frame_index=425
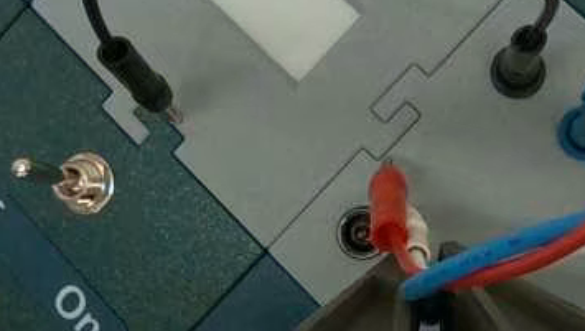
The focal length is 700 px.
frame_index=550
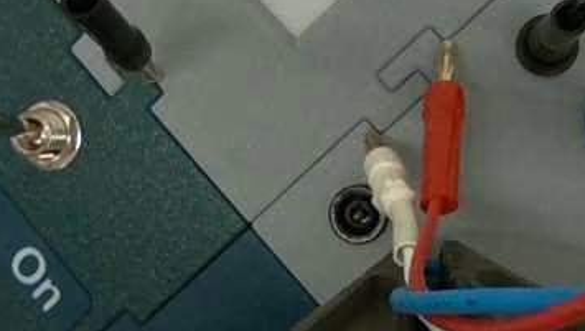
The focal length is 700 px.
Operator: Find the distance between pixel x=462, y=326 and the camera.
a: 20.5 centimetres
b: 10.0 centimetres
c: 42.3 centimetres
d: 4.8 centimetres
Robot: b
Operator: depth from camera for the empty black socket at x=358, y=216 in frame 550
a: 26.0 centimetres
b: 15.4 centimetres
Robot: b
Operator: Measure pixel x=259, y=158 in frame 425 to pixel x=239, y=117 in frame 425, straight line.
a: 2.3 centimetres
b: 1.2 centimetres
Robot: b
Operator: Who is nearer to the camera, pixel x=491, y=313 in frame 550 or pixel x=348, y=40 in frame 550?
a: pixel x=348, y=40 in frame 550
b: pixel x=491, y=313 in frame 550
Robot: b
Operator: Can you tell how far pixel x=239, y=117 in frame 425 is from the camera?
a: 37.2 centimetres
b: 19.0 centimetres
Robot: b
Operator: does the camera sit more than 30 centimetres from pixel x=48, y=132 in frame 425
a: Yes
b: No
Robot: b
